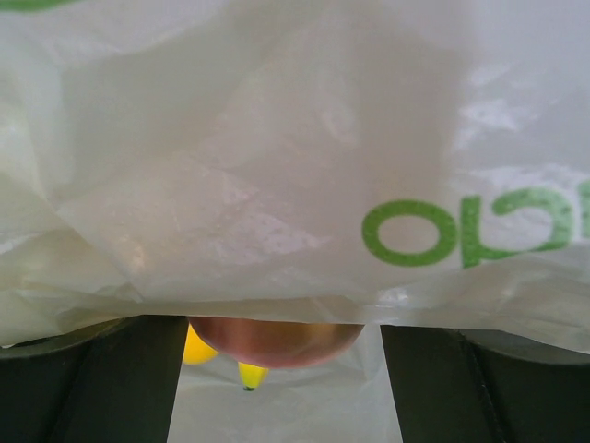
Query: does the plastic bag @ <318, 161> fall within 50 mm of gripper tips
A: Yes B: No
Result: B
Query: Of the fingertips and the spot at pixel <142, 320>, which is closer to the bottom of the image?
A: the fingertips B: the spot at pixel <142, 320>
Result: B
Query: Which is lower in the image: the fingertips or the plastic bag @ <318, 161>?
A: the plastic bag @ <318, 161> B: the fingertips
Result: B
